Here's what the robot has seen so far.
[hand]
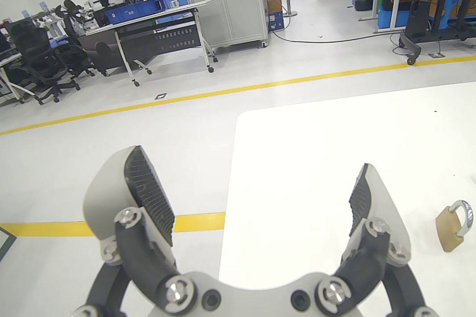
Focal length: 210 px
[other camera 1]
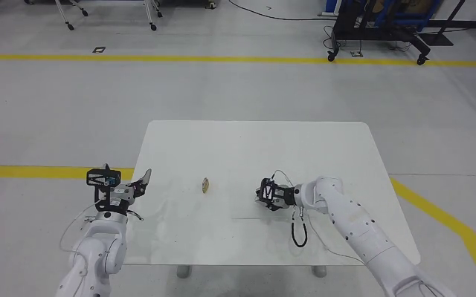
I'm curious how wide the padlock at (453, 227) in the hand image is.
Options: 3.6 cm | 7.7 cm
3.6 cm
